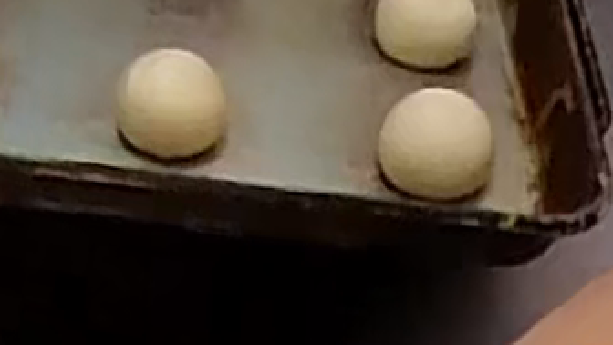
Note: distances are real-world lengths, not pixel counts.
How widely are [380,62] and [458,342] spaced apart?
0.497ft

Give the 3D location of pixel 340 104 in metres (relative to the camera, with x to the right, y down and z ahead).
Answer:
(0.017, -0.034, 0.676)

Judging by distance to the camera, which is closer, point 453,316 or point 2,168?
point 2,168

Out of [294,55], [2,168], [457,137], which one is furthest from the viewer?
[294,55]

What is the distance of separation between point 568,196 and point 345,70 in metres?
0.131

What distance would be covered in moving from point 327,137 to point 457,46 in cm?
11.3

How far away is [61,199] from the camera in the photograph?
22.75 inches

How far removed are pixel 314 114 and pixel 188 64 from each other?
69 mm

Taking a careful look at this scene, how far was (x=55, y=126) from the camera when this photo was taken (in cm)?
64.8

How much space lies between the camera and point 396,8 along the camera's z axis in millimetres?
713

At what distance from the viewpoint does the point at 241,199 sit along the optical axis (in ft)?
1.860

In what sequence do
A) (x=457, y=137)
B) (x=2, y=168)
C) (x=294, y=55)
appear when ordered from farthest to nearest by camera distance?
(x=294, y=55), (x=457, y=137), (x=2, y=168)

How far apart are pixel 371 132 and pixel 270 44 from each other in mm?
86

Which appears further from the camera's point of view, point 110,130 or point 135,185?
point 110,130

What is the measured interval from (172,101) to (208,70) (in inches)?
1.21

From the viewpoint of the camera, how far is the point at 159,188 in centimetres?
56.5

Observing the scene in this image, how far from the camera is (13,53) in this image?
67.7cm

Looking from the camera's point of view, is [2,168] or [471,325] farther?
[471,325]

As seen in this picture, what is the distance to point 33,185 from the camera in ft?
1.853

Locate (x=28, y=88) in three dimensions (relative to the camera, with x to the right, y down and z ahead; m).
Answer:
(-0.142, -0.043, 0.668)

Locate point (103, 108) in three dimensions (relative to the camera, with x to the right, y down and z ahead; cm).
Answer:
(-10.3, -3.2, 66.4)

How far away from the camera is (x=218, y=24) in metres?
0.719

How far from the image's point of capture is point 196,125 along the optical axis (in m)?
0.640
